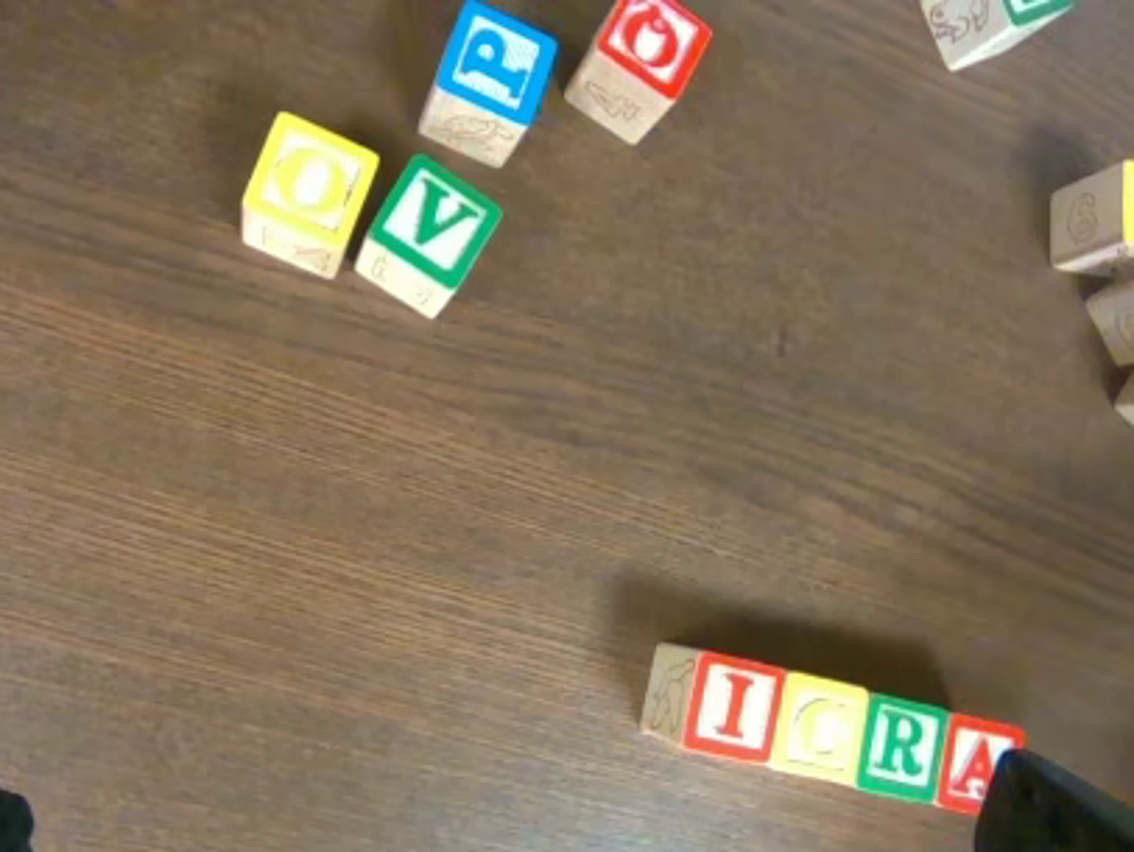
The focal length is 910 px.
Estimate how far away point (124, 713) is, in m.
0.258
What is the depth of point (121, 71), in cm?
26.8
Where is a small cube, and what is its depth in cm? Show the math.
Location: (1124, 213)
Endpoints: (1121, 163), (1121, 261)
Apparent span = 261 - 163 = 98 px
True span ≈ 3.5 cm
Depth = focal length · true span / apparent span = 910 · 3.5 / 98 = 32.5 cm
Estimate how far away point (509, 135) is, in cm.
27.2
